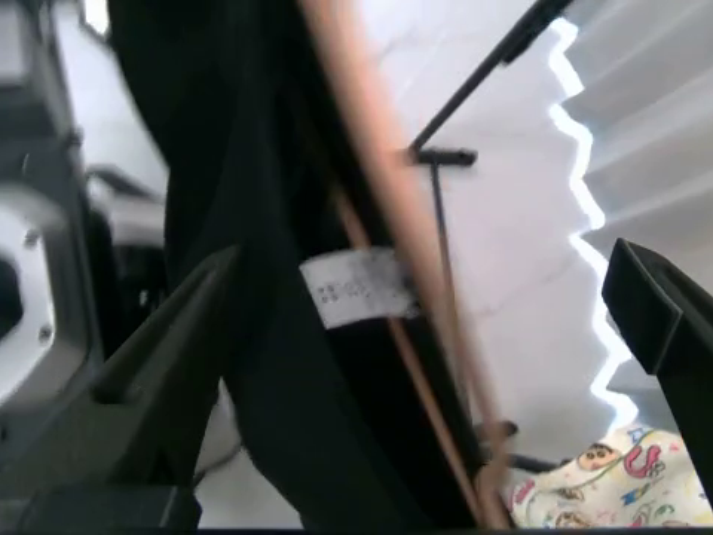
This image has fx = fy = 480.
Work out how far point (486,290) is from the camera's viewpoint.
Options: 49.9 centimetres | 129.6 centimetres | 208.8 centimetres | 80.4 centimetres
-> 129.6 centimetres
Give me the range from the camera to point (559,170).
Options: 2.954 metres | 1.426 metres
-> 1.426 metres
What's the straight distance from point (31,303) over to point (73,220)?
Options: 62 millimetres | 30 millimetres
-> 62 millimetres
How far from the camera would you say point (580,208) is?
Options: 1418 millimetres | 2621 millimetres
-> 1418 millimetres
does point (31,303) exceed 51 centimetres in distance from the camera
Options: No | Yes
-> No
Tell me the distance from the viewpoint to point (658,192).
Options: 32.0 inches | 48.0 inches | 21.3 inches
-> 48.0 inches
